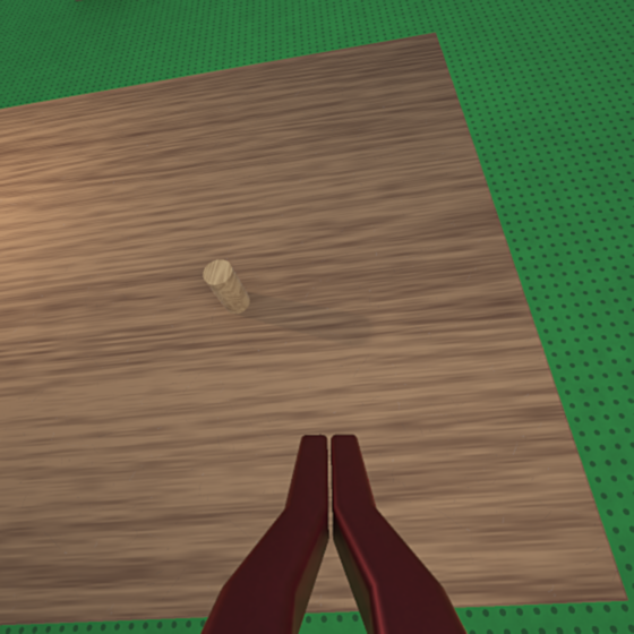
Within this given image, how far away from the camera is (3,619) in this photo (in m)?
0.357

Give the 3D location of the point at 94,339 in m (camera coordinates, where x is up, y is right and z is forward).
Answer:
(-0.027, -0.268, 0.479)

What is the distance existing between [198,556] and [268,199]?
420 mm

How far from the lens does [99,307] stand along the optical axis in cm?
49.9

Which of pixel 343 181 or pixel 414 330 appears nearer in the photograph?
pixel 414 330

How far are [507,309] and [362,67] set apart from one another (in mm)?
471

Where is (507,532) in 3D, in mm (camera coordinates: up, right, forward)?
(-182, 161, 335)

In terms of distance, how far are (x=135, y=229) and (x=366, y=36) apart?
1.923m

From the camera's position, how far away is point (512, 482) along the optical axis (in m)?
0.351

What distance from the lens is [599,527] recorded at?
0.328 meters

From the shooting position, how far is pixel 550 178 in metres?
1.404

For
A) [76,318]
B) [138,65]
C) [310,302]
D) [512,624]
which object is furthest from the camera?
[138,65]

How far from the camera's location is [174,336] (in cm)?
46.5

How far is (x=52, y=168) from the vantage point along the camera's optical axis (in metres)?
0.636

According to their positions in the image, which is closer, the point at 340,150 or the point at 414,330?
the point at 414,330

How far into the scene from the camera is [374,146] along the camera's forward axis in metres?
0.559

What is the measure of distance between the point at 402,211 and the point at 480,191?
0.329 ft

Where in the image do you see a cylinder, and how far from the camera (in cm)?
(226, 285), 41.6 cm
